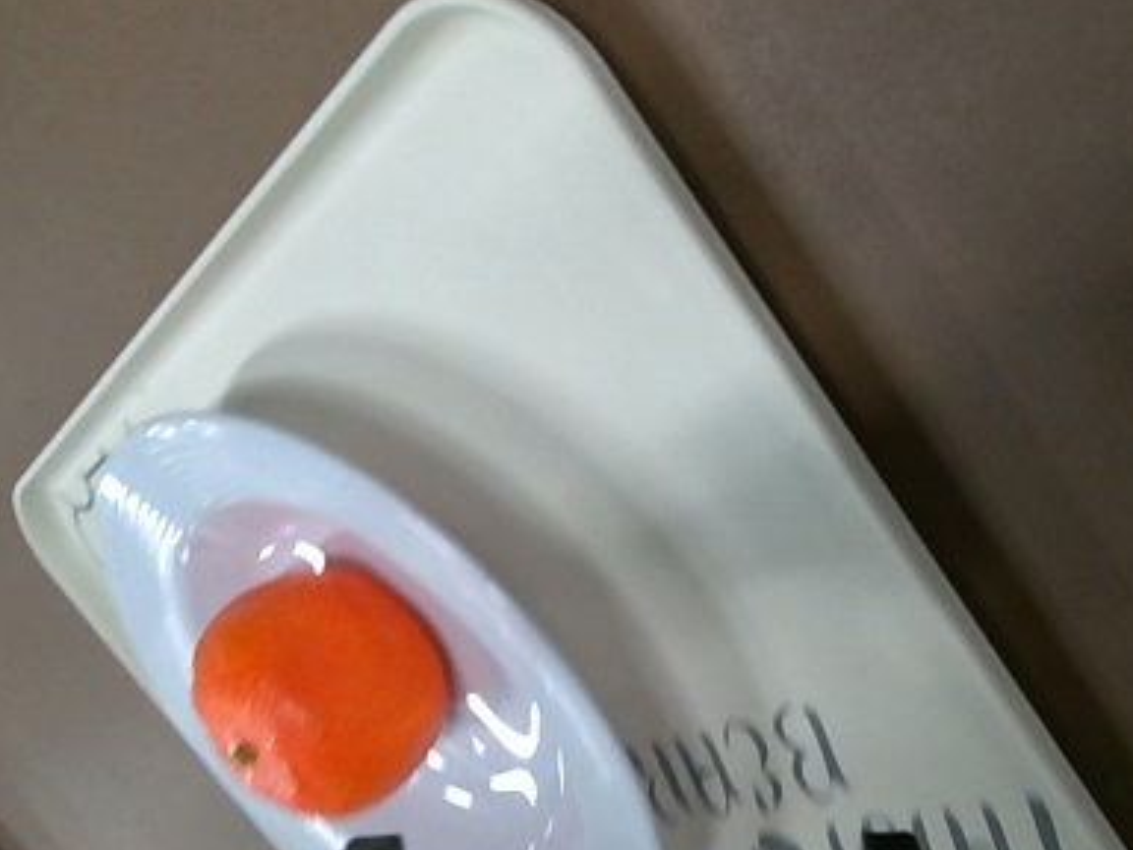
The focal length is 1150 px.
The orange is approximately 6 centimetres in width.
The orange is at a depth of 32 centimetres.
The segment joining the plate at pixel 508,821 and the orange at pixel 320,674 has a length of 9 centimetres.
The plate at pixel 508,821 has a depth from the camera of 38 centimetres.
